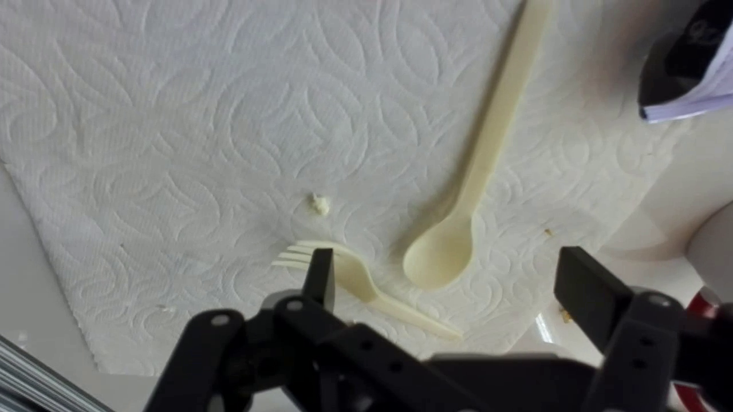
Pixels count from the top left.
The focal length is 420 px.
Looking at this photo, is the pale fork near (398, 309) or the dark packet near (688, 74) farther from where the picture was taken? Tell me briefly.
Looks like the pale fork.

How far from the camera would you say the pale spoon near (437, 254) is (meters)? Answer in a sentence.
The depth is 0.226 m.

which is deeper the spot at (489, 306) or the spot at (42, 131)
Answer in a sentence.
The spot at (489, 306) is the farther one.

What's the distance to the spot at (517, 69) from the camera position (meters)? Tell me briefly.
Roughly 0.158 m.

Please tell me the depth of the spot at (639, 297) as seen from the camera. (Unit: meters) Tell me briefly.
Close to 0.117 m.

